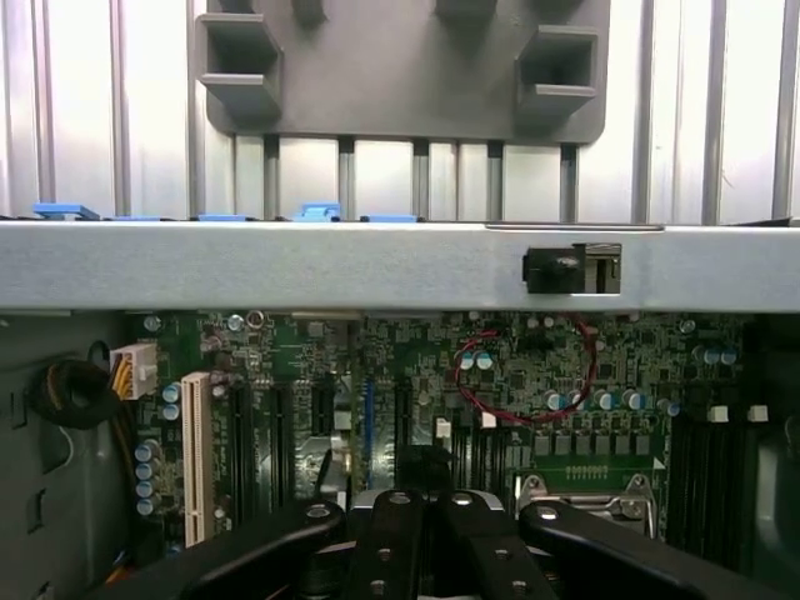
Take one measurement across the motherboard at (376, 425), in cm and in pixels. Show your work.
True size ≈ 29.1 cm
Opposite edges: (138, 432), (728, 417)
Apparent size = √((728 − 138)² + (432 − 417)²) = 590 px
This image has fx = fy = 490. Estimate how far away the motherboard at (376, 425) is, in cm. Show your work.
Depth = focal length × true size / apparent size = 490 × 29.1 / 590 = 24.2 cm
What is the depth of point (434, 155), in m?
0.263
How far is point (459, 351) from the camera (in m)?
0.248
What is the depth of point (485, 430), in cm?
24.6
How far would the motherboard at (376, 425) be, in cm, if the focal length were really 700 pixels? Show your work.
Depth = focal length × true size / apparent size = 700 × 29.1 / 590 = 34.5 cm
